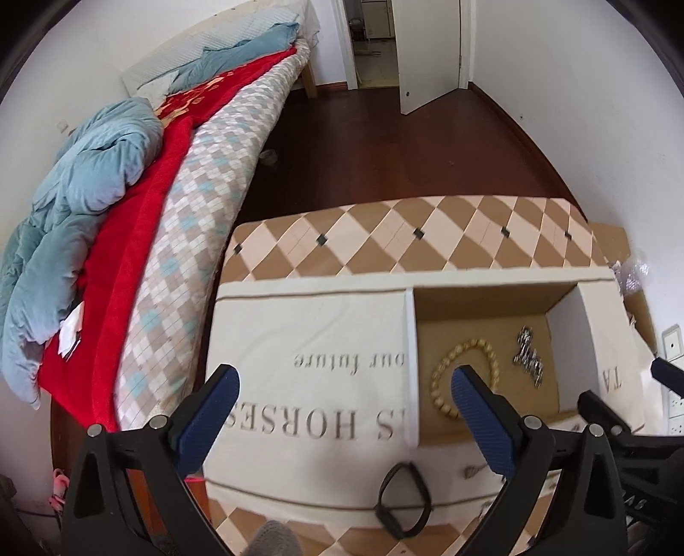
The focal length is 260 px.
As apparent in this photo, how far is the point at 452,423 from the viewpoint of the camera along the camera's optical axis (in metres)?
0.206

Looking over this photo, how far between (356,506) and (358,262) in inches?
10.25

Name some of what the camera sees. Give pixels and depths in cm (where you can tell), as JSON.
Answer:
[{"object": "box", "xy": [410, 364], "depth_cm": 17.4}, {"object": "bed", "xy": [128, 205], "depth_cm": 39.0}, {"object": "bead bracelet", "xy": [444, 364]}, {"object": "black band", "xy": [402, 509]}]

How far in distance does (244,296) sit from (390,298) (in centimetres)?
17.3

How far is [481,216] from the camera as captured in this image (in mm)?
307

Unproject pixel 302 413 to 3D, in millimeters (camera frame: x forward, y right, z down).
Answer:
(233, -41, 119)

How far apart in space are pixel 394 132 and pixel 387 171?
0.356m

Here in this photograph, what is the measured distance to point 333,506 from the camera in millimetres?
185

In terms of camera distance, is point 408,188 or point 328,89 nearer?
point 408,188

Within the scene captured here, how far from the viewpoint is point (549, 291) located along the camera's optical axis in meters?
0.194

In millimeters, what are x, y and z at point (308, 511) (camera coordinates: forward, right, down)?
(184, -34, 212)

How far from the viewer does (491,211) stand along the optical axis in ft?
1.014

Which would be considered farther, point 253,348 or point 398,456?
point 253,348

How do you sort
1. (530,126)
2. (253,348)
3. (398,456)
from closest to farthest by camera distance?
(398,456)
(253,348)
(530,126)

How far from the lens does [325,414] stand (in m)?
0.230

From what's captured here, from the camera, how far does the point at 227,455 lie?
0.715ft

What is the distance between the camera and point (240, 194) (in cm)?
47.3

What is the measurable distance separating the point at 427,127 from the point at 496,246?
1.231 m
